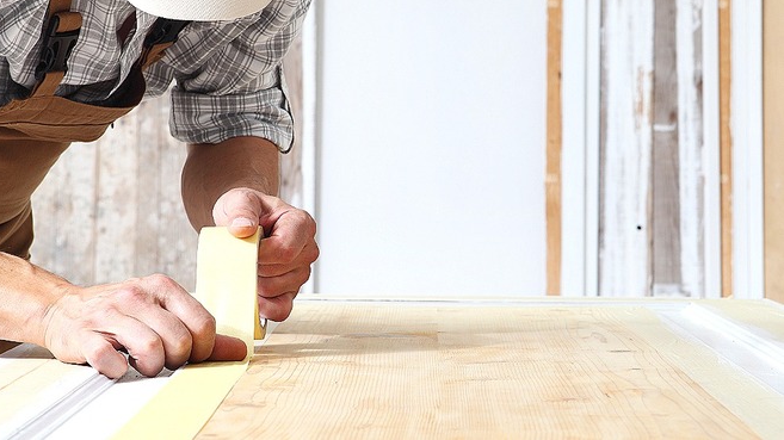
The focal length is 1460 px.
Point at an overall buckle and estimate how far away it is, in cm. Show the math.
Pixel: (57, 45)
Edges: (39, 80), (72, 12)
Span in pixels = sqrt((72 - 39)**2 + (80 - 12)**2) = 76 px
Actual span ~ 6.5 cm
Distance = focal length * actual span / span in pixels = 1460 * 6.5 / 76 = 124.9 cm
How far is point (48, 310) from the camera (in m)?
1.08
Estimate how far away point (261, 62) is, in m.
1.48
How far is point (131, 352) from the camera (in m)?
1.04
